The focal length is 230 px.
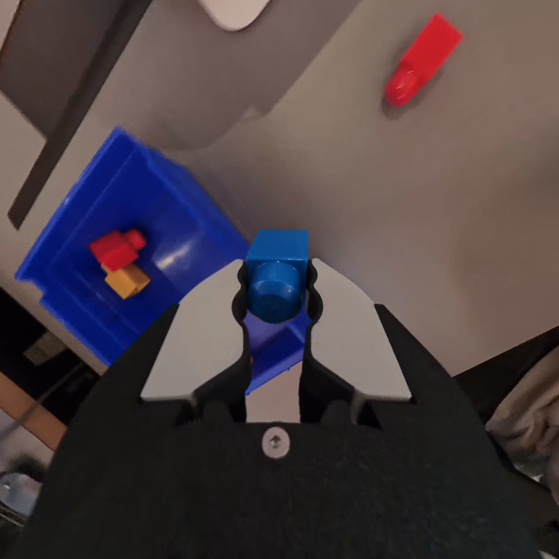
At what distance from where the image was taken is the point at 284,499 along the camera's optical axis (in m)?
0.041

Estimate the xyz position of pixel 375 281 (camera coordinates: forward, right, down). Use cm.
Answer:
(30.2, 12.3, 0.2)

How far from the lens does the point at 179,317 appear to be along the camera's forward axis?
3.39 inches

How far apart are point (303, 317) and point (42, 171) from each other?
1.342 feet

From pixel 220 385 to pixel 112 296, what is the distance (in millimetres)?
338

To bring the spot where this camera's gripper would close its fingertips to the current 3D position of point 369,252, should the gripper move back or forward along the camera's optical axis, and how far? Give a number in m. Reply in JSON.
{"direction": "forward", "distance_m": 0.149}

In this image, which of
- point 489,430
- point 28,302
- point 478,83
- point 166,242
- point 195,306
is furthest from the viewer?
point 489,430

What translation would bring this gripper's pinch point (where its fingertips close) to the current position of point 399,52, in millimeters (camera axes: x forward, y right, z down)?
(87, 119, -213)

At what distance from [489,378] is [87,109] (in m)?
0.759

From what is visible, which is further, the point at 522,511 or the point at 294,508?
the point at 522,511

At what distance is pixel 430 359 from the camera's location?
7.1 cm

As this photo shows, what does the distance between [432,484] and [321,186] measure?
0.912ft

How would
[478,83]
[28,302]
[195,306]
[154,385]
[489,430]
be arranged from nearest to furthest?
1. [154,385]
2. [195,306]
3. [478,83]
4. [28,302]
5. [489,430]

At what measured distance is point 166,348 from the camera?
2.93 inches

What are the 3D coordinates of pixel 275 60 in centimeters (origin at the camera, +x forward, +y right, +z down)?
(24.7, -0.4, -23.1)

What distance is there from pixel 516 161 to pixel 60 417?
723 mm

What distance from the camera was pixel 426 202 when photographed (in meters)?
0.266

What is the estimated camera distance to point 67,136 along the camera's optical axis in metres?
0.306

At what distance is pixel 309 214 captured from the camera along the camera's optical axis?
0.289 meters

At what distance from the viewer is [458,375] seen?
0.440 m

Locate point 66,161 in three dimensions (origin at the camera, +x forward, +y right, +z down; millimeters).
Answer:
(317, -288, -159)

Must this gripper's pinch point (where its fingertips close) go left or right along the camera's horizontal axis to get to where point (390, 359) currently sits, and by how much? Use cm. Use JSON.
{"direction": "right", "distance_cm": 3.5}

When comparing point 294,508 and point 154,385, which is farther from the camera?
point 154,385

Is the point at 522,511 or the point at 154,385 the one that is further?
the point at 522,511

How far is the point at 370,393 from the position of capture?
0.062 m

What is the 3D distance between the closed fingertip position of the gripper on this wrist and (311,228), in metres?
0.166

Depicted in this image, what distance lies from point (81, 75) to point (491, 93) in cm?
45.0
